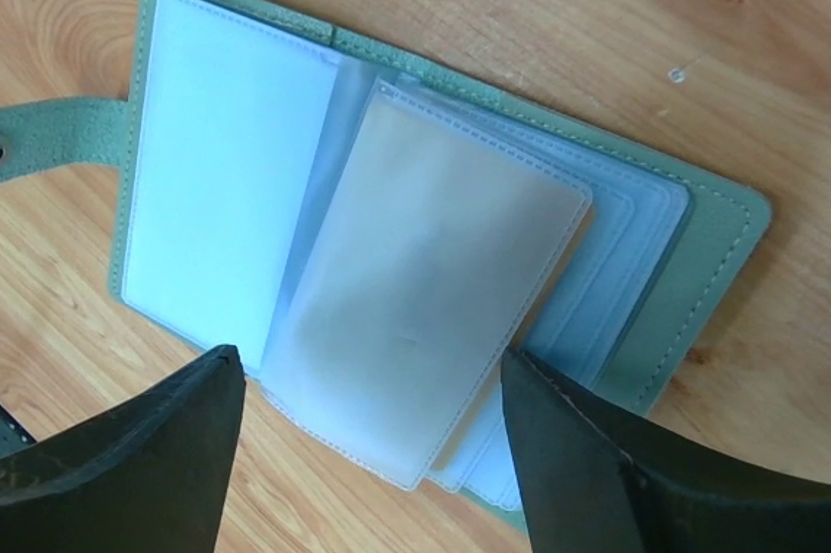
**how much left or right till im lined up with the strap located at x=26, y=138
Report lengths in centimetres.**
Roughly 9.1 centimetres left for the strap located at x=26, y=138.

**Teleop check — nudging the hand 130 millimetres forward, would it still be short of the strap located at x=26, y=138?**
no

